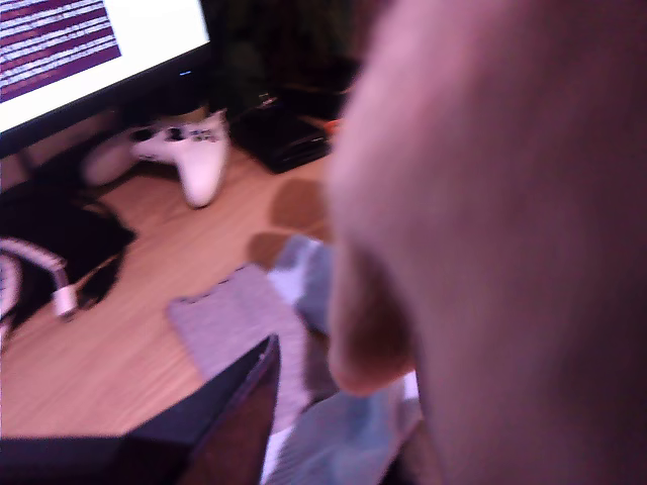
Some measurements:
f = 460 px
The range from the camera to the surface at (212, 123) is 54.6 centimeters.
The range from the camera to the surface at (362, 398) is 27.4 centimeters.
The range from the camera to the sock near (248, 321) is 34.4 centimeters.
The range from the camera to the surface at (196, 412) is 8.9 centimeters.
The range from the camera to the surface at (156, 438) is 8.0 centimeters.
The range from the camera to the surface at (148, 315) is 36.7 centimeters.
